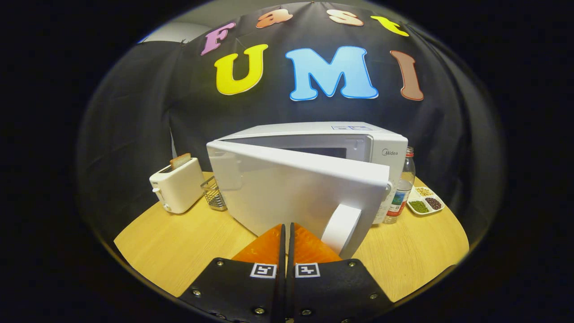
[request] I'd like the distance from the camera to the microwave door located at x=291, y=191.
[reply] ~15.0 cm
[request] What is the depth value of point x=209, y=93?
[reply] ~58.8 cm
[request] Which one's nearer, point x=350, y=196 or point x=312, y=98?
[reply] Point x=350, y=196
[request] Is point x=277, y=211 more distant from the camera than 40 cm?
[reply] No
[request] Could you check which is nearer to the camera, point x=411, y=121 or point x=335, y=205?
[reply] Point x=335, y=205
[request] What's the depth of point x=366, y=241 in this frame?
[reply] ~25.2 cm
